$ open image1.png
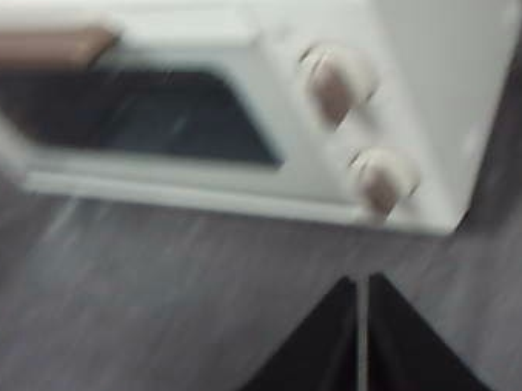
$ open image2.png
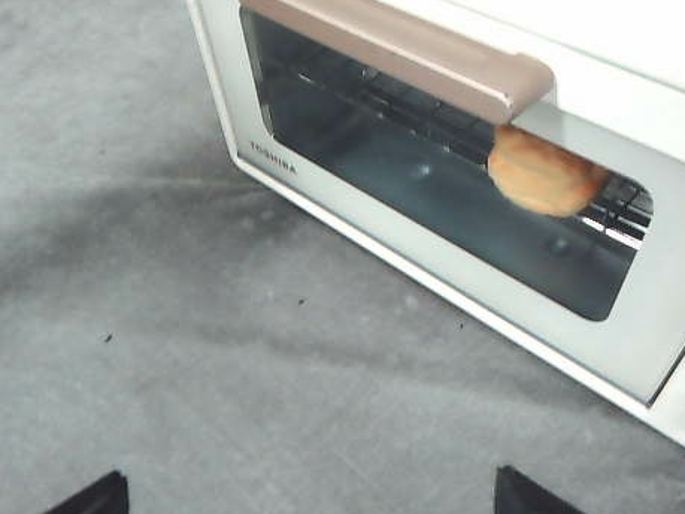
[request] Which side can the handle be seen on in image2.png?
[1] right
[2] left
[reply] [1]
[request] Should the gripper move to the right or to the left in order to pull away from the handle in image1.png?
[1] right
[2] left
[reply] [1]
